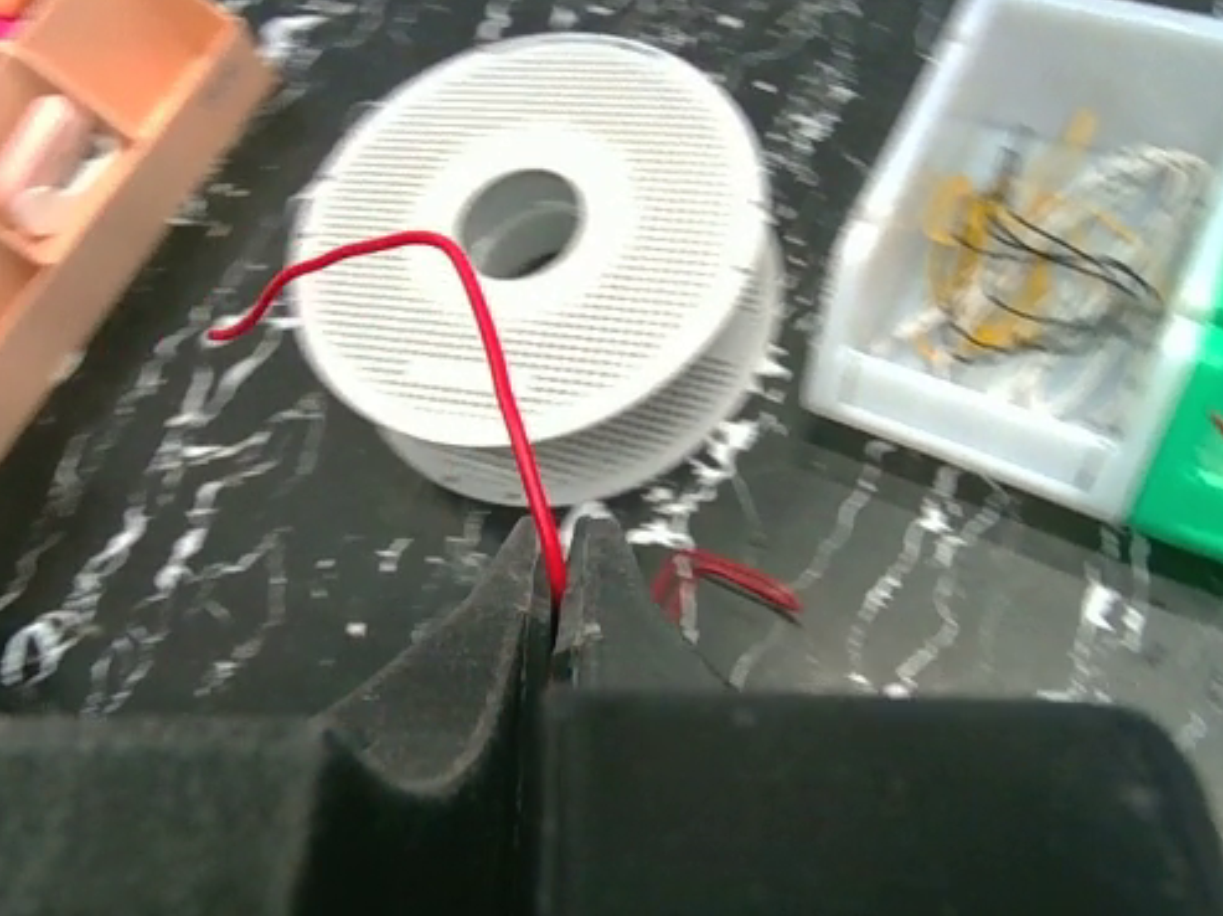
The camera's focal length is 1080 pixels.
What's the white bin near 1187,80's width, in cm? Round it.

12 cm.

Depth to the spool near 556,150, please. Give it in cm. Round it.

45 cm.

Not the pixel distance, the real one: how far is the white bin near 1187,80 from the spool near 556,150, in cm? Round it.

25 cm.

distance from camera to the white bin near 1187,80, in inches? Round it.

16 in.

